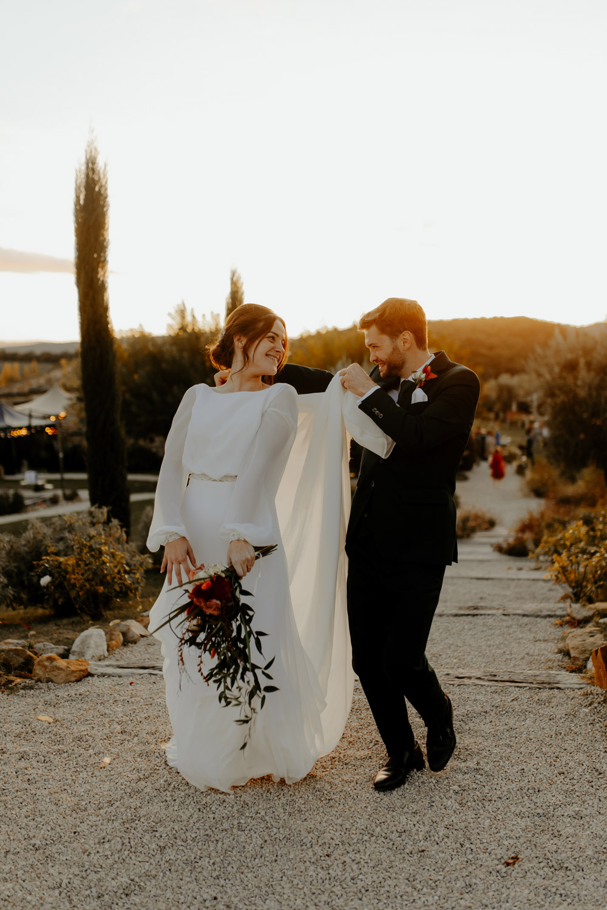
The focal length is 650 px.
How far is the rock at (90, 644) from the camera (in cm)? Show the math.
Edge pixels: (70, 652), (107, 652)
Physical size ≈ 30.0 cm
Apparent size = 107 − 70 = 37 px
Distance = focal length × physical size / apparent size = 650 × 30.0 / 37 = 527.0 cm
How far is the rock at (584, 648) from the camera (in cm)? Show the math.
Edge pixels: (571, 663), (602, 633)
Physical size ≈ 31.8 cm
Apparent size = √((602 − 571)² + (663 − 633)²) = 43 px
Distance = focal length × physical size / apparent size = 650 × 31.8 / 43 = 480.7 cm
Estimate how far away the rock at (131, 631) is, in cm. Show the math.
Edge pixels: (124, 642), (147, 630)
Physical size ≈ 22.6 cm
Apparent size = √((147 − 124)² + (642 − 630)²) = 26 px
Distance = focal length × physical size / apparent size = 650 × 22.6 / 26 = 565.0 cm
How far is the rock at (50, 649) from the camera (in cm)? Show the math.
Edge pixels: (31, 648), (69, 650)
Physical size ≈ 30.2 cm
Apparent size = √((69 − 31)² + (650 − 648)²) = 38 px
Distance = focal length × physical size / apparent size = 650 × 30.2 / 38 = 516.6 cm
